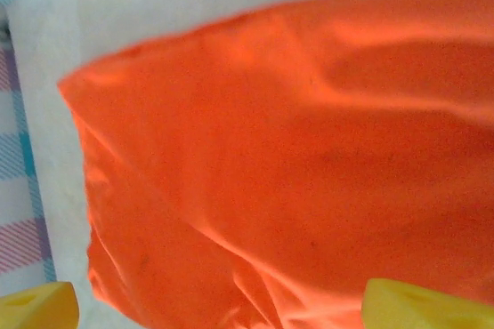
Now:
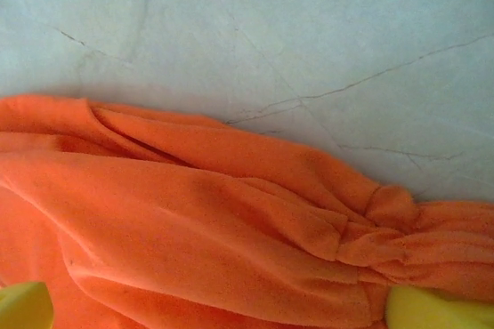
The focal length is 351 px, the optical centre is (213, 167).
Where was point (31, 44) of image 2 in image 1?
hidden
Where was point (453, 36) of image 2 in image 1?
out of view
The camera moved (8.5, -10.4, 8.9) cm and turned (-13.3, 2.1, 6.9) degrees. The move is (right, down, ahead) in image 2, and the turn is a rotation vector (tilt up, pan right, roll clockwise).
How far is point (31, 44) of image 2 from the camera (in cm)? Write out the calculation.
Match in image 1: hidden, so can't triangulate
Estimated depth: about 18.2 cm
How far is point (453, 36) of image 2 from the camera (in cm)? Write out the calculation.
Match in image 1: out of view, so can't triangulate
Estimated depth: about 7.4 cm
